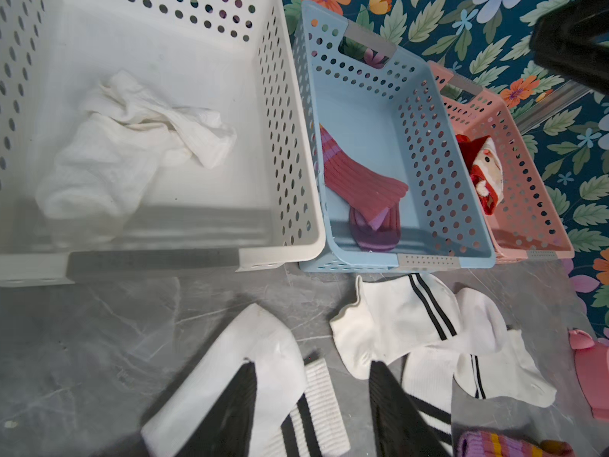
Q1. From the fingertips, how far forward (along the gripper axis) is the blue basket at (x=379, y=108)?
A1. The remaining forward travel before the fingers are even with the blue basket at (x=379, y=108) is 40.3 cm.

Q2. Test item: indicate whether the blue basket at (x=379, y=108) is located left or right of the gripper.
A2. For alignment with the blue basket at (x=379, y=108), the direction of travel is right.

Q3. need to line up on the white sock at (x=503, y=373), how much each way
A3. For the TCP to aim directly at the white sock at (x=503, y=373), the required in-plane correction is 25.0 cm to the right and 22.8 cm down.

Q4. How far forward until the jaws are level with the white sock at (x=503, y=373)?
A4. Looking down the gripper's axis, the fingertips are behind the white sock at (x=503, y=373) by 16.1 cm.

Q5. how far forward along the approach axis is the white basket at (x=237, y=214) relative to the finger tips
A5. Ignoring sideways offset, the white basket at (x=237, y=214) is ahead of the fingertips along the approach axis by 16.8 cm.

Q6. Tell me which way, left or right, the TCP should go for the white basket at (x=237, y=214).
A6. Compared with the jaws, the white basket at (x=237, y=214) is off to the left.

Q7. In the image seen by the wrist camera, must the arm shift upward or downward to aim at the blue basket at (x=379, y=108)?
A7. In the camera picture, the vertical way to aim at the blue basket at (x=379, y=108) is up.

